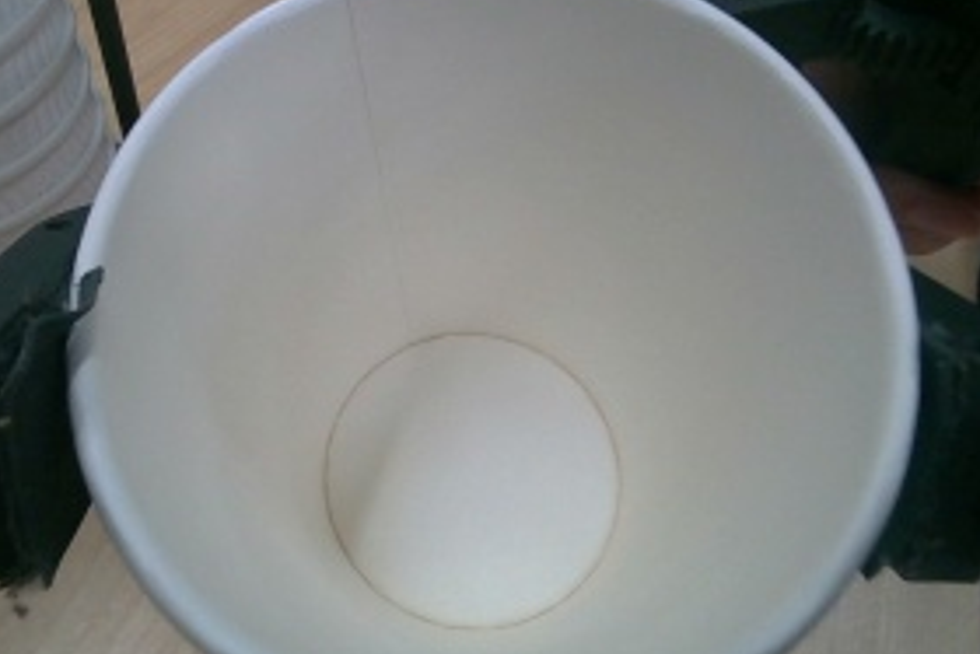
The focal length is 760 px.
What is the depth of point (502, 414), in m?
0.127
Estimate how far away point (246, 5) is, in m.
0.339
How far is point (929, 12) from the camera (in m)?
0.134
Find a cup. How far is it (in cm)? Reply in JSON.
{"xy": [488, 274], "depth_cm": 12.2}
